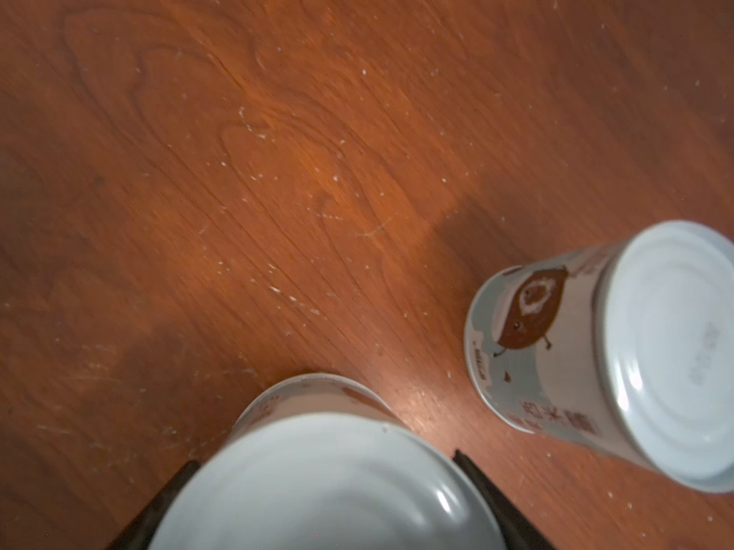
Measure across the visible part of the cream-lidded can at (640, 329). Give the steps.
Real span ≈ 7.1 cm
Opposite edges: (600, 450), (677, 221)
Apparent span = √((677 - 600)² + (450 - 221)²) = 242 px
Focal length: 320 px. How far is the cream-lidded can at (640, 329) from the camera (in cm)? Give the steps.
Depth = focal length · real span / apparent span = 320 · 7.1 / 242 = 9.4 cm
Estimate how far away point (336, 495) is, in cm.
6.5
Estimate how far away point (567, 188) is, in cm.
17.3
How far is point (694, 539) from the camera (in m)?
0.16
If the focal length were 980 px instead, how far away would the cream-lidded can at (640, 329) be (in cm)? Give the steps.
Depth = focal length · real span / apparent span = 980 · 7.1 / 242 = 28.8 cm
